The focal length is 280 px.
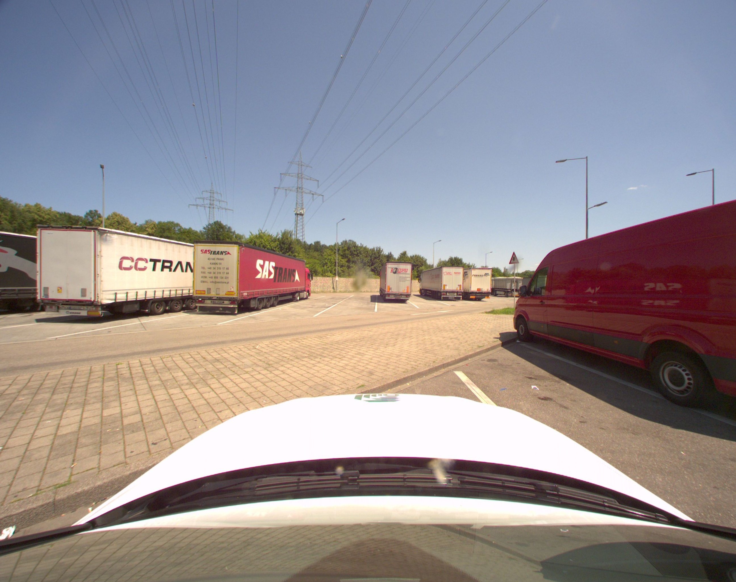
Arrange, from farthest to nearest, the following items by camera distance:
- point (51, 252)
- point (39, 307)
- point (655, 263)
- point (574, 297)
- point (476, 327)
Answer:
1. point (39, 307)
2. point (51, 252)
3. point (476, 327)
4. point (574, 297)
5. point (655, 263)

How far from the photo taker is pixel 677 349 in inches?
145

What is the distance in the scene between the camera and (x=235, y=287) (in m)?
14.7

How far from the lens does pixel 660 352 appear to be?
382 cm

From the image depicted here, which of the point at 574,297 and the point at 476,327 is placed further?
the point at 476,327

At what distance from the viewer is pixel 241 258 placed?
15.3 meters

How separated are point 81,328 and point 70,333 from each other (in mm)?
944

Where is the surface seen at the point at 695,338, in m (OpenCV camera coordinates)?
(3.96, 0.59, 3.38)

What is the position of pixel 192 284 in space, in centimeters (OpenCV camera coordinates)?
(-1125, -30, 1716)

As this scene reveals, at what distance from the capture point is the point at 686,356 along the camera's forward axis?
11.4 ft

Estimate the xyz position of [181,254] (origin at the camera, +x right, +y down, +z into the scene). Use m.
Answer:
(-11.26, -2.02, 16.20)

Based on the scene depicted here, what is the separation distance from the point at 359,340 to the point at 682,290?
601cm

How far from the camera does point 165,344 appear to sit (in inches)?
297

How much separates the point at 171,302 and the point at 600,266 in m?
18.8

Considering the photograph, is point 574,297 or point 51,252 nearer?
point 574,297

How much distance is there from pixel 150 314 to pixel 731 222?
1952 centimetres

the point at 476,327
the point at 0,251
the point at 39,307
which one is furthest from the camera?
the point at 39,307

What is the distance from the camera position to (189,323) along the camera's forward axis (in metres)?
12.3

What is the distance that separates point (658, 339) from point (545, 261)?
10.8ft

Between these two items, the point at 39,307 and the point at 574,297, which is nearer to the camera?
the point at 574,297

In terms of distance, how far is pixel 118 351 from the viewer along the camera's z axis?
6883 millimetres

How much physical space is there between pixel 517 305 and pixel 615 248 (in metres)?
3.89

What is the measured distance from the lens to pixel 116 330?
10.5 meters
